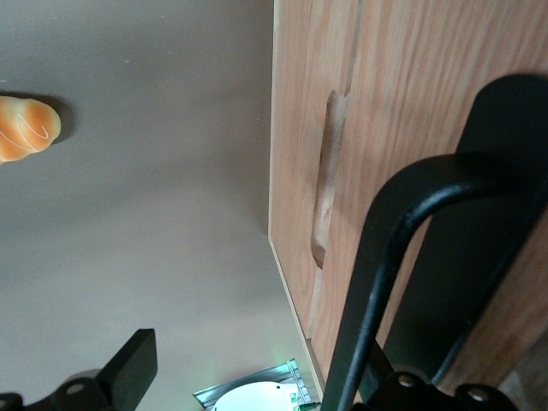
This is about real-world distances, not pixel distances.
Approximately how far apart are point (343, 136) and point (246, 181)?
7.99 inches

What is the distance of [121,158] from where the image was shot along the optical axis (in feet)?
1.070

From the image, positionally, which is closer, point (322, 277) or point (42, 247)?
point (322, 277)

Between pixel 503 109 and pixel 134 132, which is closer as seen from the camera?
pixel 503 109

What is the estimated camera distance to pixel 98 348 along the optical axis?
1.559ft

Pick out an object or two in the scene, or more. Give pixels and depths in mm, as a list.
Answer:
- top drawer (411,86): 124 mm

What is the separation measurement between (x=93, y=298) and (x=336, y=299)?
0.342m

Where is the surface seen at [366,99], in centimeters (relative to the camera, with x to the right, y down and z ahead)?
(4.2, -5.3, 15.7)

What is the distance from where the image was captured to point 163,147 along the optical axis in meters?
0.330

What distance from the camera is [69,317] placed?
428 mm

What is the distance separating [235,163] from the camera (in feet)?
1.176

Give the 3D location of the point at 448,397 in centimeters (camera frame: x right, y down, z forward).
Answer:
(5.2, 5.7, 10.0)

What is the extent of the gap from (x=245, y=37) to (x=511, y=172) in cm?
26.6

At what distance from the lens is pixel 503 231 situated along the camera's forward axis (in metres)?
0.088

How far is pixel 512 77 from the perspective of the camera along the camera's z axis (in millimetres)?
82

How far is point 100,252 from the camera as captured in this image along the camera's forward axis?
38.3 cm

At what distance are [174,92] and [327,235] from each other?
19.6 cm
